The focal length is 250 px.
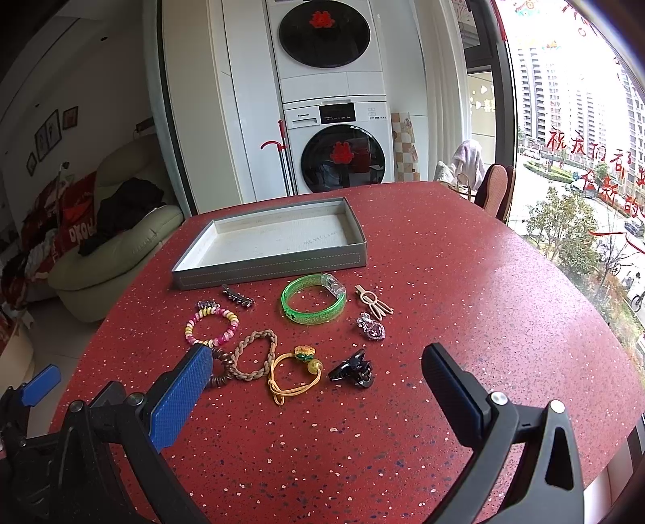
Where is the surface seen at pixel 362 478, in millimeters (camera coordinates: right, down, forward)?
(32, 140, 127)

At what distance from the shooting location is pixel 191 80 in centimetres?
77.8

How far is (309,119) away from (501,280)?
129.1 cm

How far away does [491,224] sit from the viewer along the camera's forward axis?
1.290 ft

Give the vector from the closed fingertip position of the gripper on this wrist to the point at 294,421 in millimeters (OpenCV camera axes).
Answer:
(-18, 80, 44)

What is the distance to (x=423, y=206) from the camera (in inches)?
19.50

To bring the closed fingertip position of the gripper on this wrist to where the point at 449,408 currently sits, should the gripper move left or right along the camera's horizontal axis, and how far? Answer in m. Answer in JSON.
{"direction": "right", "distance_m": 0.050}

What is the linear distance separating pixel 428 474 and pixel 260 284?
29.6cm

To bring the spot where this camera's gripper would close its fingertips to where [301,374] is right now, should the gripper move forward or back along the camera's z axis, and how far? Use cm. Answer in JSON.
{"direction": "forward", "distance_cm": 8.2}

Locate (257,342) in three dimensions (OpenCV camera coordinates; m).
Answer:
(-0.062, 0.070, 0.249)

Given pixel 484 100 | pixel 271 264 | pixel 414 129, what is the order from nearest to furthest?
pixel 271 264
pixel 484 100
pixel 414 129

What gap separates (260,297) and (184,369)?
9.06 inches

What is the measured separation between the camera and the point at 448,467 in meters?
0.117

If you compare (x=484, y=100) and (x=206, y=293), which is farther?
(x=484, y=100)

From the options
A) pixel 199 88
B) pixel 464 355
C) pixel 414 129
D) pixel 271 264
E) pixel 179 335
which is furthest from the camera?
pixel 414 129

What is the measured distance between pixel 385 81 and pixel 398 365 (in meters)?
1.514

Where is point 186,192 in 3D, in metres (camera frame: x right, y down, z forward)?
(-0.686, -0.437, 1.129)

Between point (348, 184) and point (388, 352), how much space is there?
134.0cm

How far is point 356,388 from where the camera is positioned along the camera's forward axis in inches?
7.54

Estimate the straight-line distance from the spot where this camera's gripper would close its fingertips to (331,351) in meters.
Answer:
0.107

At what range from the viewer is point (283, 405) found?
0.611 ft

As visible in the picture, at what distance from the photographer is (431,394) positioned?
172 mm

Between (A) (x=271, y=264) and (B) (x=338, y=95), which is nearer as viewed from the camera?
(A) (x=271, y=264)

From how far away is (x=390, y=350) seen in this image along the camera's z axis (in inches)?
8.61

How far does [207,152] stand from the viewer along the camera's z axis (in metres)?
1.006

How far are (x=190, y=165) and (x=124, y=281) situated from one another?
2.178 ft
